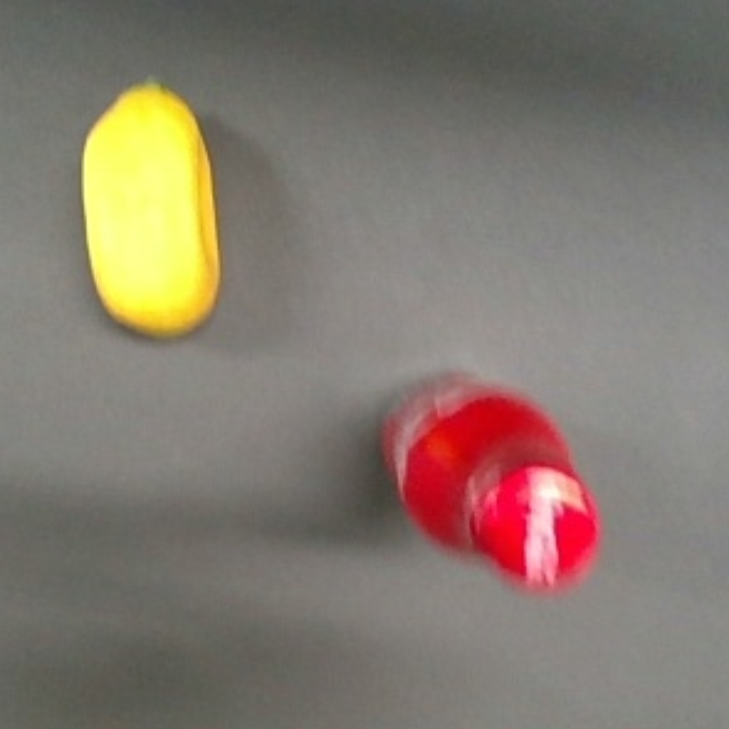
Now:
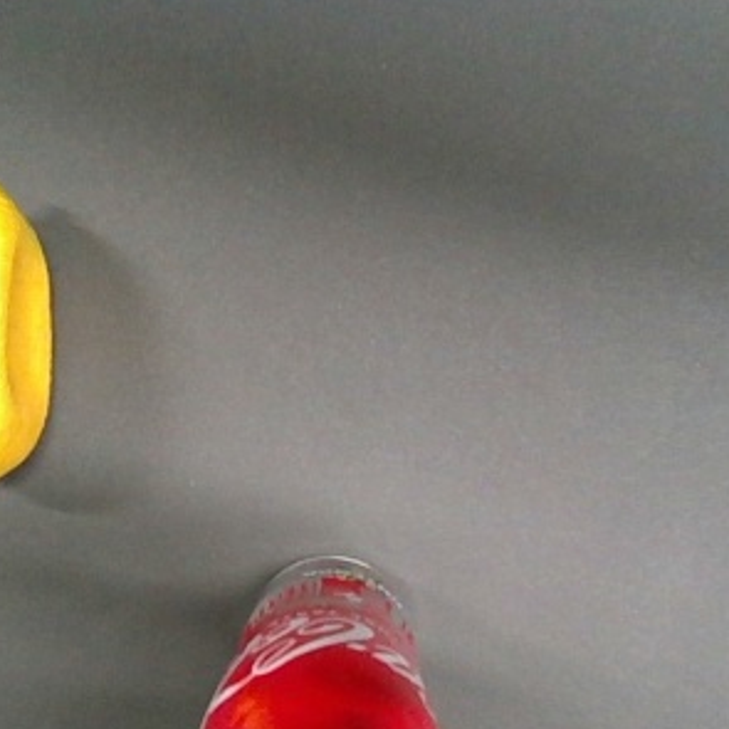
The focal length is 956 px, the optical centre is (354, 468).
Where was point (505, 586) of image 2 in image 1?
[579, 385]
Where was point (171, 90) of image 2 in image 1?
[289, 10]
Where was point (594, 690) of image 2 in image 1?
[654, 462]
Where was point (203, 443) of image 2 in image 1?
[337, 291]
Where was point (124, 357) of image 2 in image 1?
[270, 227]
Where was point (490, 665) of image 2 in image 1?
[572, 449]
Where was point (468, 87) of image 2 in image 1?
out of view
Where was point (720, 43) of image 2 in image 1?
out of view
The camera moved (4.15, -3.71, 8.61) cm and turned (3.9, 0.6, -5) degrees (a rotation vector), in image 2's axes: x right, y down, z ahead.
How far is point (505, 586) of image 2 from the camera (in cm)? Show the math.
Same point in image 1: (579, 385)
Lens distortion: small
With the camera's turn undone = (579, 385) rotated by (-3.9, -0.6, 5) degrees = (571, 470)
Parallax in y = 470 − 586 = -116 px
Pixels from centre = 470 − 468 = 2 px
Depth = (focal length × move down − pixels from centre × move ahead) ÷ parallax = (956 × (-3.71) − 2 × 8.61) ÷ (-116) = (-3546.76 − 17.22) ÷ (-116) = -3563.98 ÷ (-116) = 30.7 cm
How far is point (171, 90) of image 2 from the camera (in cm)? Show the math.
Same point in image 1: (289, 10)
Lens distortion: small
With the camera's turn undone = (289, 10) rotated by (-3.9, -0.6, 5) degrees = (317, 83)
Parallax in x = 317 − 171 = 146 px
Pixels from centre = 317 − 354 = -37 px
Depth = (focal length × move right − pixels from centre × move ahead) ÷ parallax = (956 × 4.15 − (-37) × 8.61) ÷ 146 = (3967.4 − (-318.57)) ÷ 146 = 4285.97 ÷ 146 = 29.4 cm
